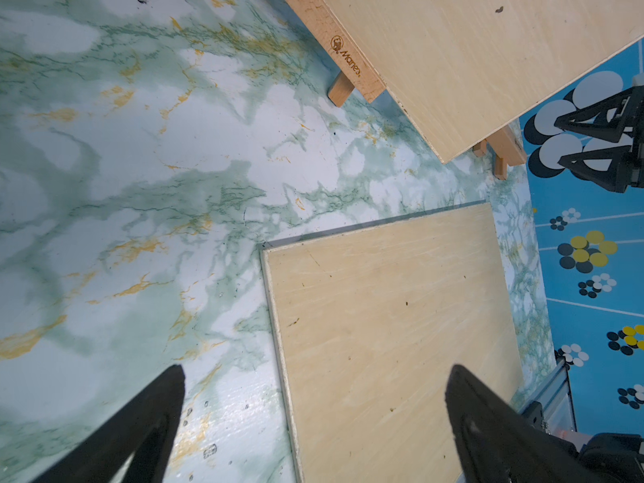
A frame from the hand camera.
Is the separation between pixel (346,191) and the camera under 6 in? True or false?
False.

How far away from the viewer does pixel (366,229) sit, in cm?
29.1

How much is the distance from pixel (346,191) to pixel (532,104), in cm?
19.4

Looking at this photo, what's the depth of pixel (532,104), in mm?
265

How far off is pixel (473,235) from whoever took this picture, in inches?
17.5

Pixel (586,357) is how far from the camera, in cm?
66.0

